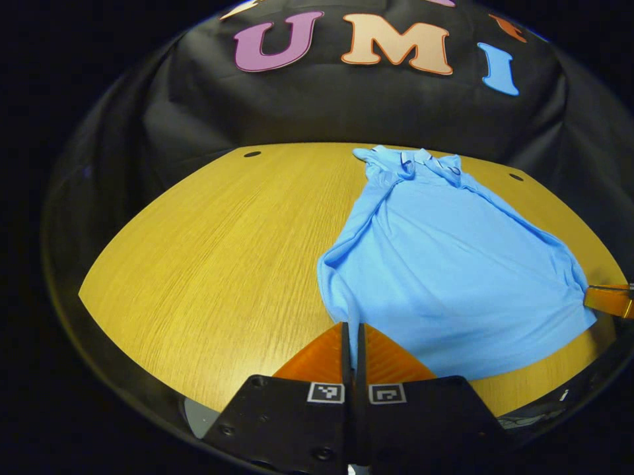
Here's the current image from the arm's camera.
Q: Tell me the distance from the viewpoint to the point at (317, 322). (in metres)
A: The depth is 0.161 m.
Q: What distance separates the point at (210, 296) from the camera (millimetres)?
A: Looks like 190 mm.
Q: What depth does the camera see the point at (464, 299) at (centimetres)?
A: About 15.0 cm.
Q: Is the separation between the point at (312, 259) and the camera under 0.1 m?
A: No
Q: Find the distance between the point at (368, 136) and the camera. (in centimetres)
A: About 59.1 cm from the camera.
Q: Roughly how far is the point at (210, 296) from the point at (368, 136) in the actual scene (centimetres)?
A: It's about 65.0 cm.
